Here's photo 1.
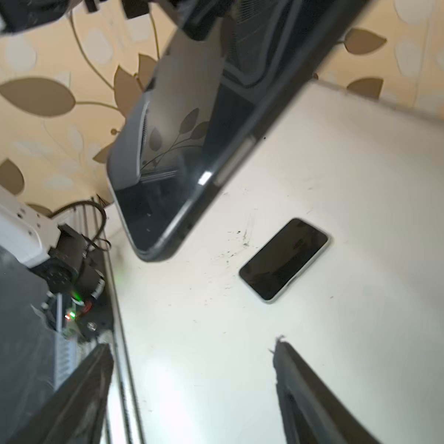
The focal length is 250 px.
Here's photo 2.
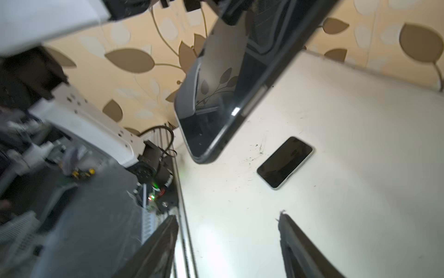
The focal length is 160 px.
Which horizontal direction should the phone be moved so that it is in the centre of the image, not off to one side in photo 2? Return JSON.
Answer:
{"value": "left"}
